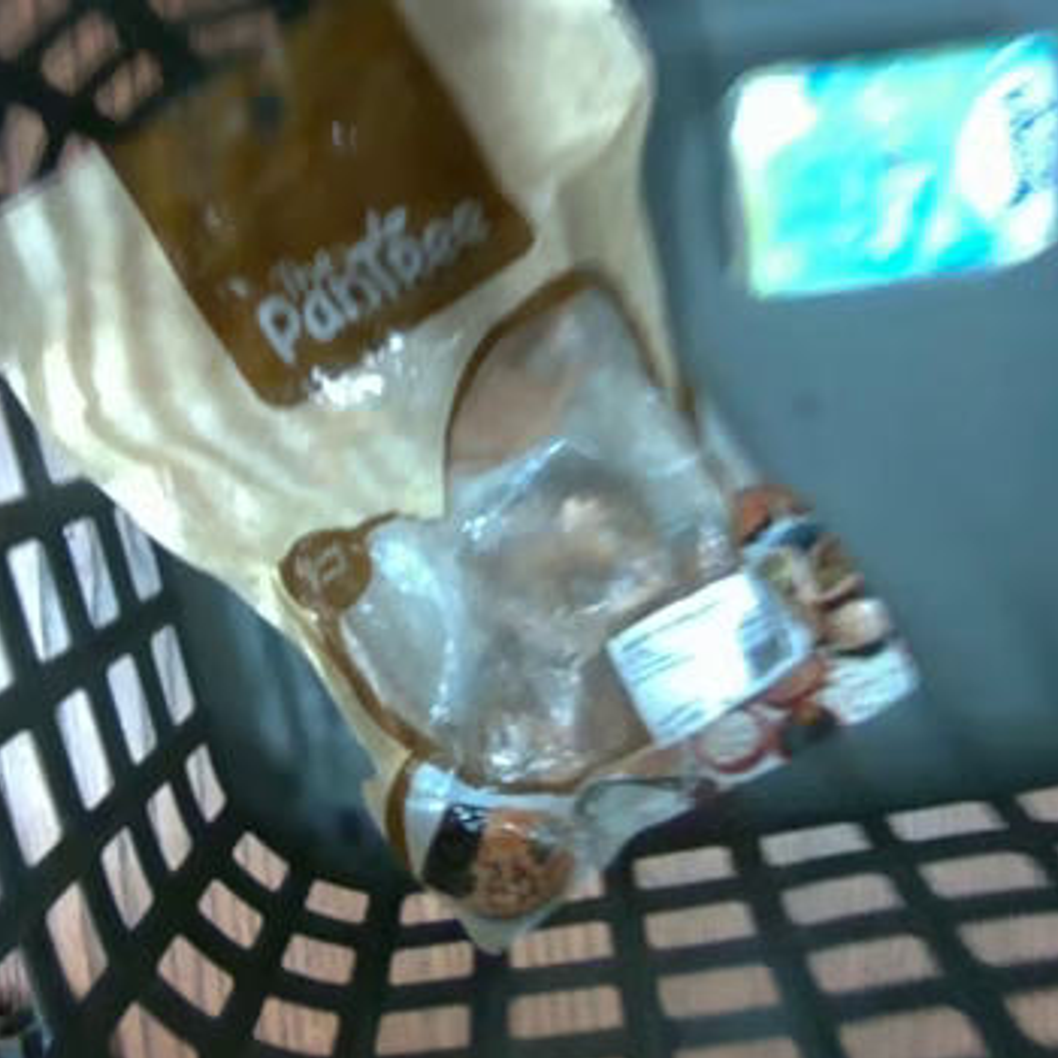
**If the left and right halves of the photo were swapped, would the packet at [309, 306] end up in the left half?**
no

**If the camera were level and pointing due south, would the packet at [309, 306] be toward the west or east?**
east

